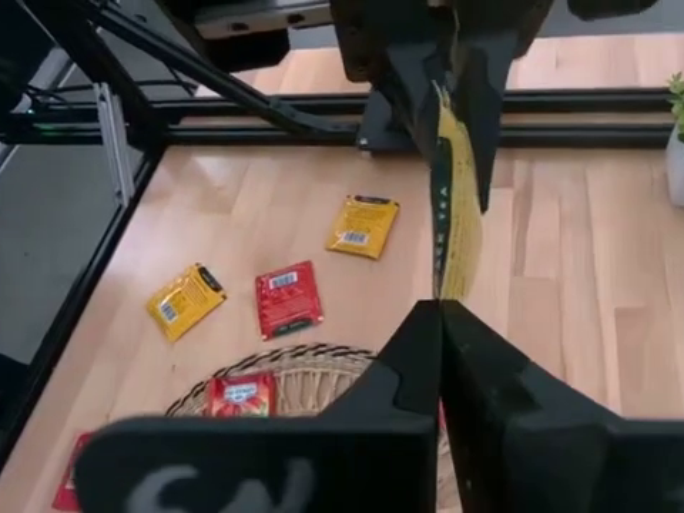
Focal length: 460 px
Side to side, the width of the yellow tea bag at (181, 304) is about 75 mm.
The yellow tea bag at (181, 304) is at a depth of 505 mm.
